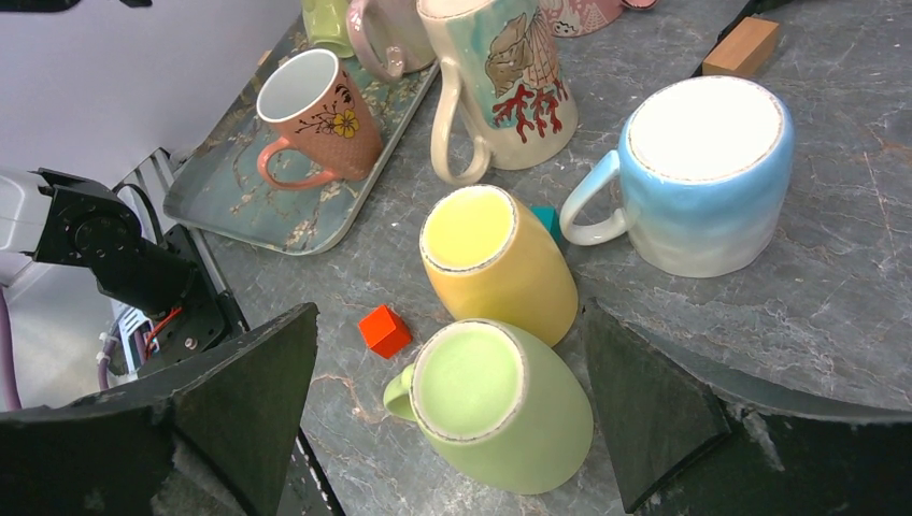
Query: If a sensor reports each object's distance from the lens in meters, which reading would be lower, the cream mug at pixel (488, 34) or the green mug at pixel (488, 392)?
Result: the green mug
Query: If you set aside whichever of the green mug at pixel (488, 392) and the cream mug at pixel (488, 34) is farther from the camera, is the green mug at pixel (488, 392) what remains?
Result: yes
